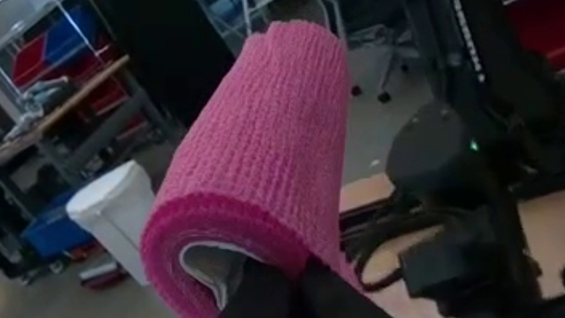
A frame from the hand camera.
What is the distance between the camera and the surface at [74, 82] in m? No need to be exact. 4.0 m, roughly.
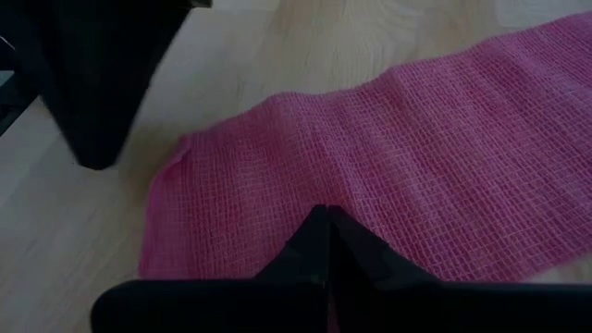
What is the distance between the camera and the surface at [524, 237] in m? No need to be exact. 0.1 m, roughly.
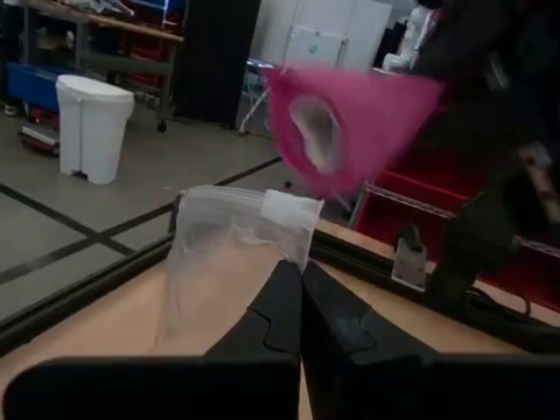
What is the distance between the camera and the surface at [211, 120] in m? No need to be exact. 4.7 m, roughly.
